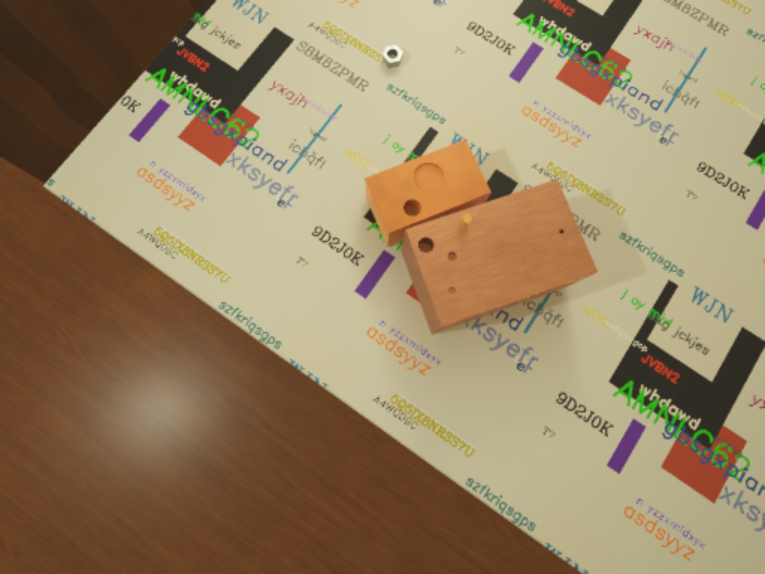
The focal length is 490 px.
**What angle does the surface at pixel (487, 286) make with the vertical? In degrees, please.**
90

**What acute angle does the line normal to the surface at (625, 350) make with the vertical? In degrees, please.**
0

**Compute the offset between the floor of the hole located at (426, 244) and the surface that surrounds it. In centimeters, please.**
1.7

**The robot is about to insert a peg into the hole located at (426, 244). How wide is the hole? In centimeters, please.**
1.4

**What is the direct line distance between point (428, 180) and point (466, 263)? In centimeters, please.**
9.8

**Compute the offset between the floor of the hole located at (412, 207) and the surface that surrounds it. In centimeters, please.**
1.3

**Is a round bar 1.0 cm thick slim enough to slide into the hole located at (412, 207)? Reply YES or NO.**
YES

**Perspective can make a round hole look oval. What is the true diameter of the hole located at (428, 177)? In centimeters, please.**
3.0

